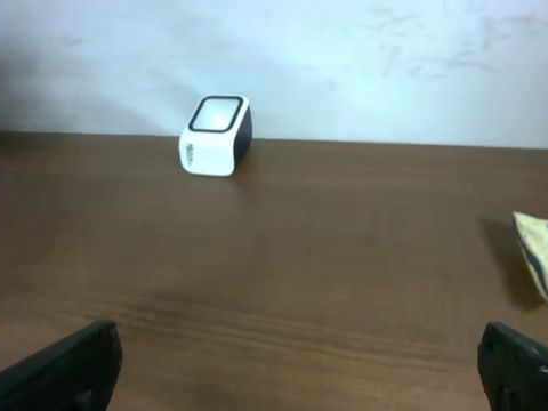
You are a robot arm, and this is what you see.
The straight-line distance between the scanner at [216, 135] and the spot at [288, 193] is 0.141 m.
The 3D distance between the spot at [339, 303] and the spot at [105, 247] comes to 0.297 m.
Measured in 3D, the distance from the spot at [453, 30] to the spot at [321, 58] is 0.198 m.
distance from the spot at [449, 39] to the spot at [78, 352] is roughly 0.602 m
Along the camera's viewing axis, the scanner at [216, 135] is 0.563 m out.
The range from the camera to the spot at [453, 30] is 0.516 m.
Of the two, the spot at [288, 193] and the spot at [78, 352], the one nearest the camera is the spot at [78, 352].
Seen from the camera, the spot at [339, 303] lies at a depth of 0.365 m.
